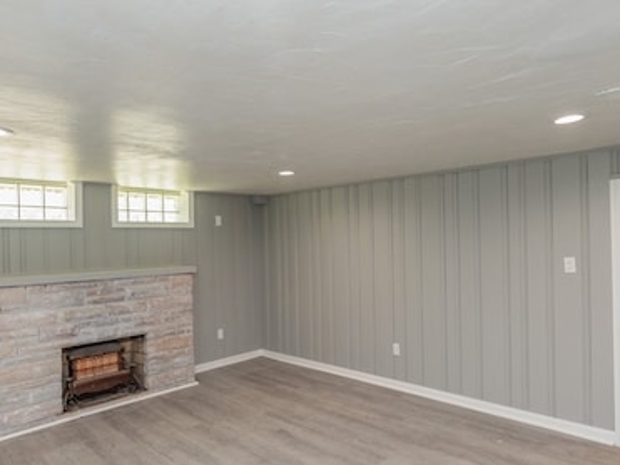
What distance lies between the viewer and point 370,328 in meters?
5.00

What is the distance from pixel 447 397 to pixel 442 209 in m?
1.87

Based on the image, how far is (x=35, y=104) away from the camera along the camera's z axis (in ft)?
6.57

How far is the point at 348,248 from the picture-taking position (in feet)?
17.2

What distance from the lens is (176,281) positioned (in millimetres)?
4818

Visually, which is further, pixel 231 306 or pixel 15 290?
pixel 231 306

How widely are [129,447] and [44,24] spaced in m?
3.18

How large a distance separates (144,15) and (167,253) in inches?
166

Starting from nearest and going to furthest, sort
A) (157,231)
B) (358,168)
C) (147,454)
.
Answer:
(147,454)
(358,168)
(157,231)

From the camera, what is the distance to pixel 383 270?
489 centimetres

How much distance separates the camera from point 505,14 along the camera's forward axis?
136 centimetres

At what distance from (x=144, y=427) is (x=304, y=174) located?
2757 millimetres

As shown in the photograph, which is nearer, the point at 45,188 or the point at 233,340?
the point at 45,188

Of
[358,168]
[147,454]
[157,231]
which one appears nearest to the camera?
[147,454]

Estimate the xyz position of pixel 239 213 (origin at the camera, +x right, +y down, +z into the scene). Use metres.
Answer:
(-0.97, -0.25, 5.96)

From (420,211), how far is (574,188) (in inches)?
54.5

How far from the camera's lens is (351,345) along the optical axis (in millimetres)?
5175

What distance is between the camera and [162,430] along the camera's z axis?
3.65 m

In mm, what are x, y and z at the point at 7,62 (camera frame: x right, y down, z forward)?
(-1080, -601, 1537)

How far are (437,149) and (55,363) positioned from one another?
377 centimetres

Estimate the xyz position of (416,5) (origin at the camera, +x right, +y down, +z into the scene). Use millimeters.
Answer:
(303, -645, 1289)

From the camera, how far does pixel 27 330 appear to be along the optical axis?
3.70m

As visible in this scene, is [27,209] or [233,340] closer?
[27,209]
